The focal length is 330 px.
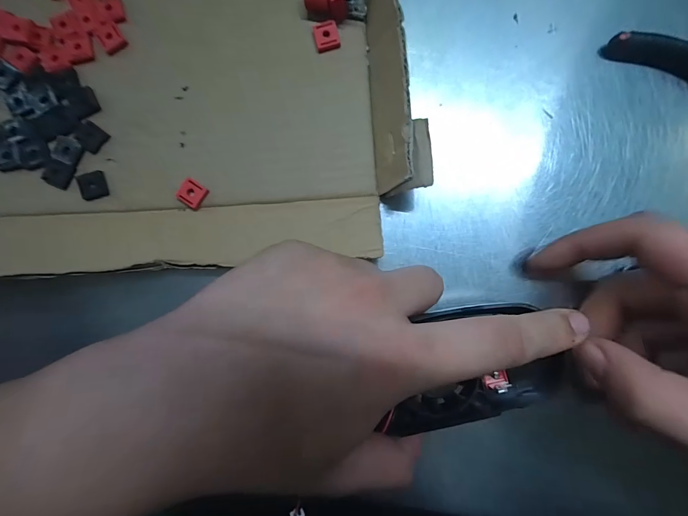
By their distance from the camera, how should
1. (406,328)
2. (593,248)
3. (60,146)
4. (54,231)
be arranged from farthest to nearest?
(54,231) → (60,146) → (593,248) → (406,328)

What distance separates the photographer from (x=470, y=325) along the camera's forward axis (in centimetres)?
12.1

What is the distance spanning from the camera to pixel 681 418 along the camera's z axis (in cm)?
11.1

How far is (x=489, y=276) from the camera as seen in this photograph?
18.3 cm

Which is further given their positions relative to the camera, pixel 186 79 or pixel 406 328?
pixel 186 79

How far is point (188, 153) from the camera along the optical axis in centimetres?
18.2

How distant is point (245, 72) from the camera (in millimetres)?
198

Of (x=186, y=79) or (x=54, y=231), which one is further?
(x=54, y=231)

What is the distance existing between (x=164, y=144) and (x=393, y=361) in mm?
167

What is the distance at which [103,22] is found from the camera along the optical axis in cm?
18.1

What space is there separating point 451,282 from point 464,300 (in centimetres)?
1.2

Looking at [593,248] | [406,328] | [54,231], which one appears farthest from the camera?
[54,231]

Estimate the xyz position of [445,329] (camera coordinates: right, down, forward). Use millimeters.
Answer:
(37, 26, 119)

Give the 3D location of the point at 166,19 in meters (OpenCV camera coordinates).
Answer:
(-0.100, -0.134, 0.185)

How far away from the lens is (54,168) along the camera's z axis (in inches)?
6.98

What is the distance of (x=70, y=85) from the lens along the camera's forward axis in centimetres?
18.0

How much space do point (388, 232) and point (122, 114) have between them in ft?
0.528

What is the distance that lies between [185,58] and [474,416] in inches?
9.40

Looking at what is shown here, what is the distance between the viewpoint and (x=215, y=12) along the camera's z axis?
0.621 ft

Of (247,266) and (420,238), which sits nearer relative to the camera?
(247,266)

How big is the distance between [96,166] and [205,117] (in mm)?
64

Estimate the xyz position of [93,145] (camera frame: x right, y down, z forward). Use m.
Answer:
(-0.136, -0.061, 0.179)

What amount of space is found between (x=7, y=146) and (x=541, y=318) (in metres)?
0.279
